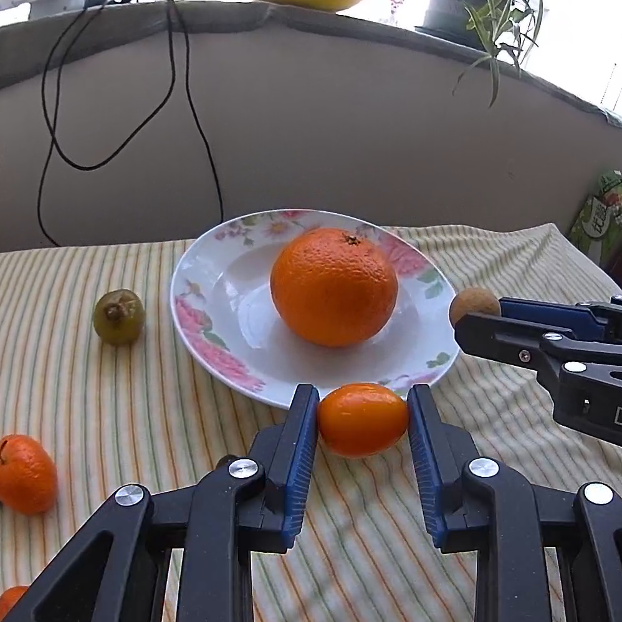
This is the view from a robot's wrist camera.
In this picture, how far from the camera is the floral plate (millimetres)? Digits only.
213

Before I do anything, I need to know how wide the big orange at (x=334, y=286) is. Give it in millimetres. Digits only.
70

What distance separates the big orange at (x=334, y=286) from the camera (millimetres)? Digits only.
194

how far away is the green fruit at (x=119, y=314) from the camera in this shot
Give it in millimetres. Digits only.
181

